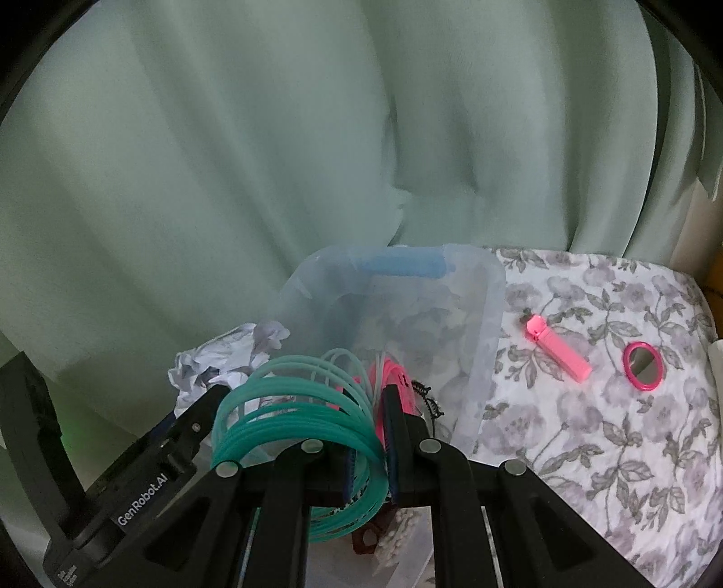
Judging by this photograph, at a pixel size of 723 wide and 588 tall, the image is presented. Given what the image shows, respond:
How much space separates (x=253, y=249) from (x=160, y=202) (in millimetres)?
128

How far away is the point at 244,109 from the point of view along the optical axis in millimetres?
242

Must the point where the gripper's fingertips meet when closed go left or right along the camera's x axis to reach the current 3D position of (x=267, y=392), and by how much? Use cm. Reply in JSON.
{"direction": "left", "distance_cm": 3.9}

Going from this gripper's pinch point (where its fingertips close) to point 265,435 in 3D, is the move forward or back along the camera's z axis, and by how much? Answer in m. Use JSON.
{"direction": "back", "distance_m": 0.044}

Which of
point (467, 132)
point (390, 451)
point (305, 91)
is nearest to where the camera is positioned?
point (390, 451)

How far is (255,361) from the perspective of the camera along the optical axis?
7.11 inches

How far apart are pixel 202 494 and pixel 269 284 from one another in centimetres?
30.7

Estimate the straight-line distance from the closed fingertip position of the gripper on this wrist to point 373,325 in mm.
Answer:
288

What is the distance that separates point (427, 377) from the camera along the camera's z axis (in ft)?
1.094

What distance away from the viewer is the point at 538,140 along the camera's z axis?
24.4cm

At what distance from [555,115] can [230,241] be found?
1.389 feet

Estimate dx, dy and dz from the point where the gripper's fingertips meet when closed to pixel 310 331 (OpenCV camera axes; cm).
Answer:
(-6.3, -2.1, 17.4)

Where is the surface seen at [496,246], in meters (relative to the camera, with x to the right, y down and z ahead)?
(0.213, -0.117, 0.407)

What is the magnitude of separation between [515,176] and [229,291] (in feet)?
1.261

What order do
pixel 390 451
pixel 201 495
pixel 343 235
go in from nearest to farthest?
1. pixel 201 495
2. pixel 390 451
3. pixel 343 235

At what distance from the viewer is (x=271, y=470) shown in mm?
68

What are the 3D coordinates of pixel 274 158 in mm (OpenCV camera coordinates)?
(-119, -206, 304)

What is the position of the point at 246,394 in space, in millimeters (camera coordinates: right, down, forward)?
(-47, 30, 99)

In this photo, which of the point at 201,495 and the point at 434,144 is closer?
the point at 201,495

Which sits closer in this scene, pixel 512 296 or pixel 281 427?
pixel 281 427

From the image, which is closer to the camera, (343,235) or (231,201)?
(231,201)

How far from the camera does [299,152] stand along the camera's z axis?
11.75 inches

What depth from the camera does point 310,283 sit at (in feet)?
0.956

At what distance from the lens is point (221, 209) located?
0.817 ft

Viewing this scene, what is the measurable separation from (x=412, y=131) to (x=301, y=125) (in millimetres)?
143

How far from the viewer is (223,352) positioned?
17.6 cm

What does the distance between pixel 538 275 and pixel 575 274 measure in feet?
0.215
